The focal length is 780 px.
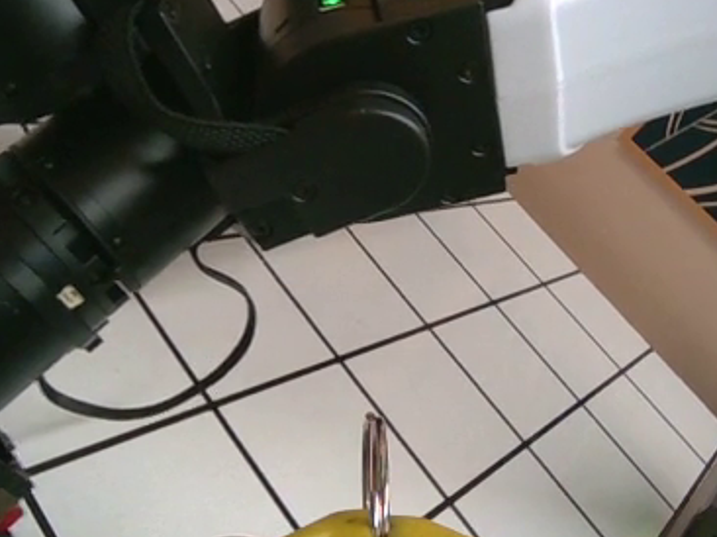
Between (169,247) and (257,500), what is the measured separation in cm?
16.1

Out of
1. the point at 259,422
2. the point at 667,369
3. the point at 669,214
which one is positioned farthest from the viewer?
the point at 669,214

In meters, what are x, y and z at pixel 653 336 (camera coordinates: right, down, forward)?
(0.300, 0.069, 0.784)

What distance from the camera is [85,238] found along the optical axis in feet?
0.693

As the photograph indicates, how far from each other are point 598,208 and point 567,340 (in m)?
0.224

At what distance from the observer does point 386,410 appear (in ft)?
1.444

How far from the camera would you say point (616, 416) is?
0.591 metres

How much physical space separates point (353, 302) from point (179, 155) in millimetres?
291

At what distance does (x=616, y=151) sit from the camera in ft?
2.609

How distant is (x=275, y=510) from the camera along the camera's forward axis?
0.347 metres

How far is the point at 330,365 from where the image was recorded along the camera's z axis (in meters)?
0.441

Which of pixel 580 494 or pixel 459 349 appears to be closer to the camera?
pixel 580 494

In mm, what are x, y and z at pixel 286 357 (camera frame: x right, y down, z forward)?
(-39, 49, 423)

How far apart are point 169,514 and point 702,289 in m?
0.613

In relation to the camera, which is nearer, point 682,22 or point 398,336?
point 682,22

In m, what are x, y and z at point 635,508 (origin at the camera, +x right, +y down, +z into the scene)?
(0.186, 0.161, 0.516)

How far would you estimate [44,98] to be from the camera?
19.4 centimetres

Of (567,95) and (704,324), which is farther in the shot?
(704,324)

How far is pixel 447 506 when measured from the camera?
414 millimetres

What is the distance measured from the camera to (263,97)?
19.6 cm

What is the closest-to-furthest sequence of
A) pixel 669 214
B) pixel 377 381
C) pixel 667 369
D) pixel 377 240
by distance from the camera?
pixel 377 381
pixel 377 240
pixel 667 369
pixel 669 214

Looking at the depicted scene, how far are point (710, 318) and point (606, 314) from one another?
4.76 inches

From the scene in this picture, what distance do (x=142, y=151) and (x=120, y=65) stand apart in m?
0.028
